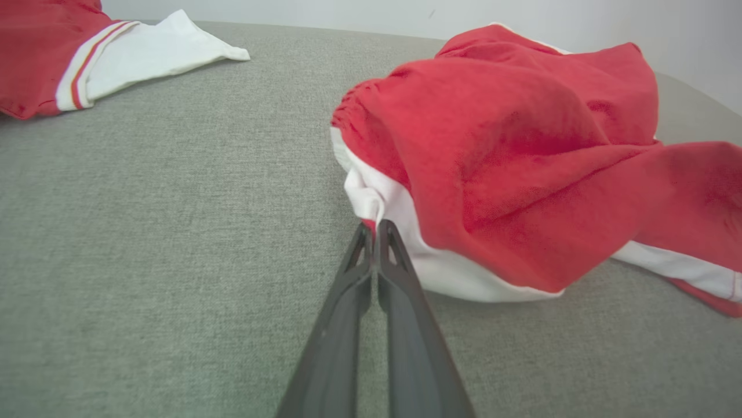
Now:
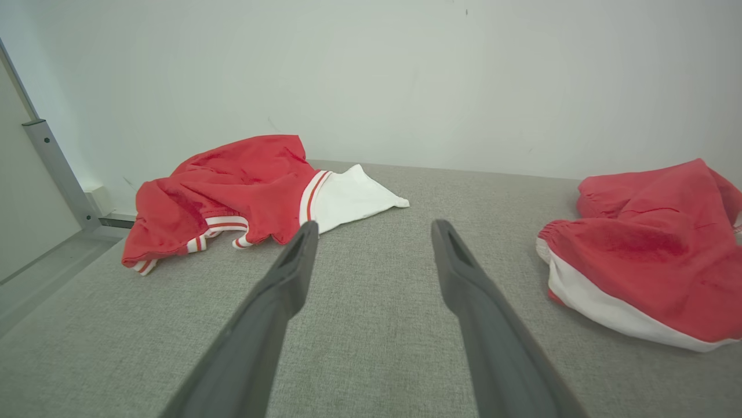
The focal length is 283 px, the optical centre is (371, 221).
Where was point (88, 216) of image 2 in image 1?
out of view
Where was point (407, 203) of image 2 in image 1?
[245, 54]
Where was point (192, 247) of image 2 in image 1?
out of view
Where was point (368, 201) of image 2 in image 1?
[185, 54]
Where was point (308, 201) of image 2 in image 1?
[85, 58]
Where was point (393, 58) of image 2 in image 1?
out of view
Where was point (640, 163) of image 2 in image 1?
[541, 33]
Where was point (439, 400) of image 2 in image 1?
[245, 300]
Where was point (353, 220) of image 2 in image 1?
[153, 78]
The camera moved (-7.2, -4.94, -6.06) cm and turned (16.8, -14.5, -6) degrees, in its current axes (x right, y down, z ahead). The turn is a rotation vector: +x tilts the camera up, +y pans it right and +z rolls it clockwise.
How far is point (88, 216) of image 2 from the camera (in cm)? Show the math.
In image 1: out of view, so can't triangulate
Depth by eye ~ 73.6 cm
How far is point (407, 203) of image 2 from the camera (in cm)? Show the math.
In image 1: (245, 54)
Lens distortion: small
With the camera's turn undone = (245, 54) rotated by (-16.8, 14.5, 6) degrees = (344, 152)
Parallax in x = 344 - 407 = -63 px
Pixels from centre = 344 - 371 = -27 px
Depth = (focal length * move right - pixels from centre * move ahead) / parallax = (283 * (-7.2) - (-27) * (-6.06)) / (-63) = (-2037.6 - 163.62) / (-63) = -2201.22 / (-63) = 34.9 cm
